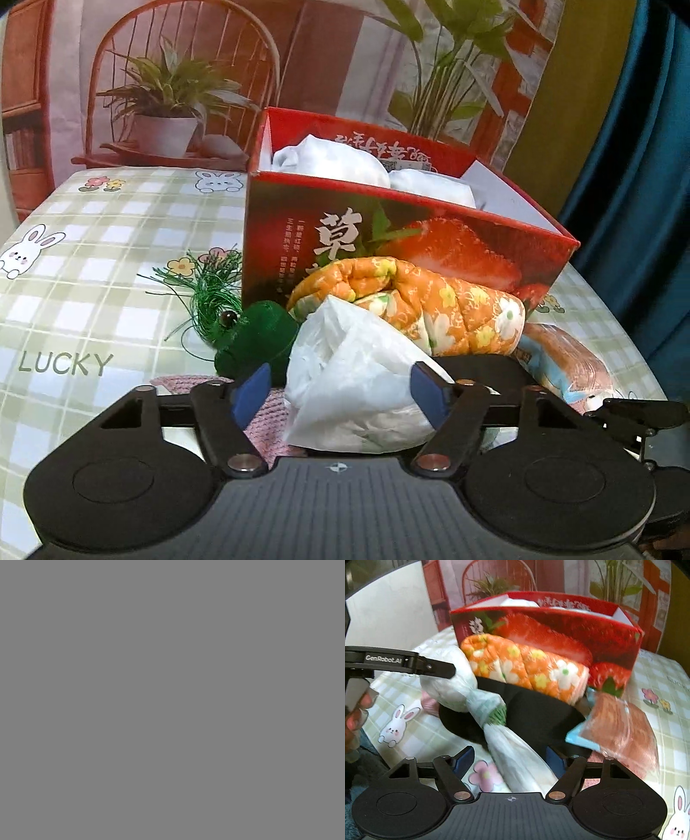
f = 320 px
Figure out the depth difference between the green plush at (255,336) and the closer white plastic bag at (354,384)
A rough figure will do. Spell it out. fifty-three millimetres
What is the distance between the green plush at (255,336) and the red strawberry box at (431,240), measured point to point? A rough figure will do. Spell it out. one hundred thirty-seven millimetres
What is the depth value of the orange floral roll at (431,301)? A rough figure will do. Spell it out. two hundred fifteen millimetres
Tell me how far into the scene the printed backdrop at (172,86) sits, measured from the camera. A rough figure will do. Spell it out. four hundred forty-eight millimetres
Which object, the spot at (249,61) or the red strawberry box at (431,240), has more distance to the camera? the spot at (249,61)
